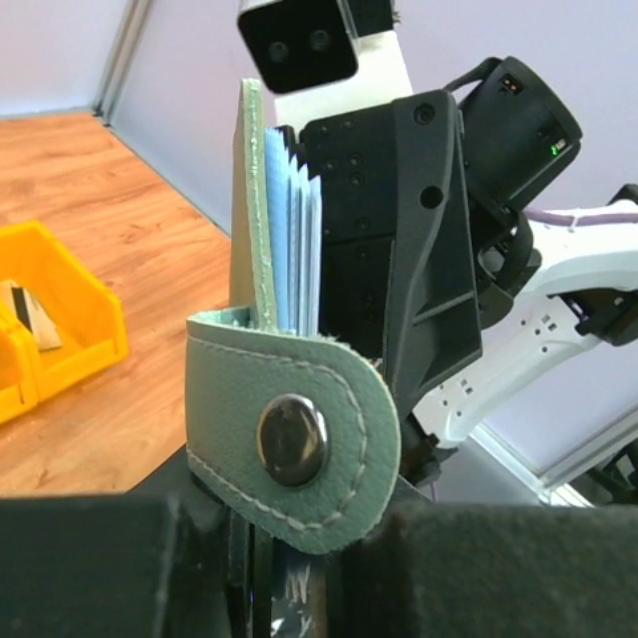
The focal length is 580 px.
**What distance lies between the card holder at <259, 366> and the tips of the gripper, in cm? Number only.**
7.7

